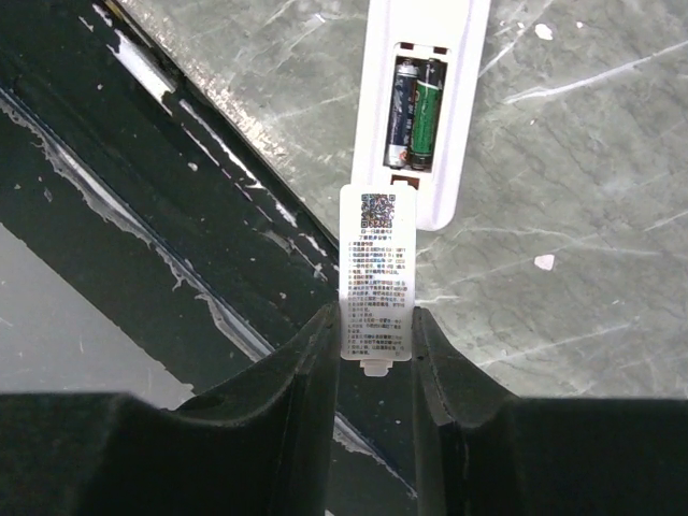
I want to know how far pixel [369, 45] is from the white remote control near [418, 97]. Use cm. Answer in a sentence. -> They're about 2.9 centimetres apart.
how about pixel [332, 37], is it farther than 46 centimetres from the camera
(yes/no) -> no
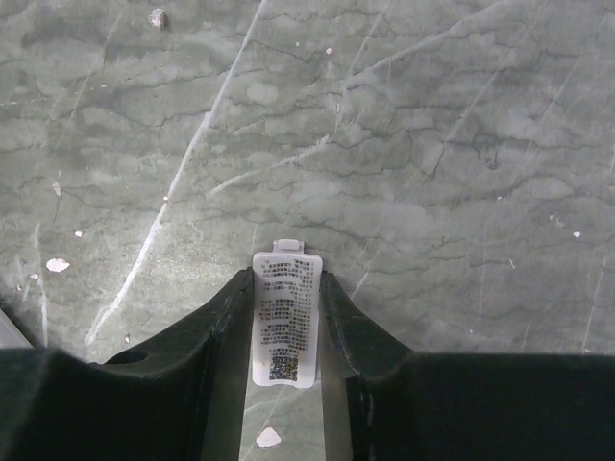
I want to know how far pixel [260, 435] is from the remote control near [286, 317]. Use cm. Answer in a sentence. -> They're about 5.7 centimetres apart.
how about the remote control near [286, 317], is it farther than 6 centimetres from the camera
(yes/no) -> yes
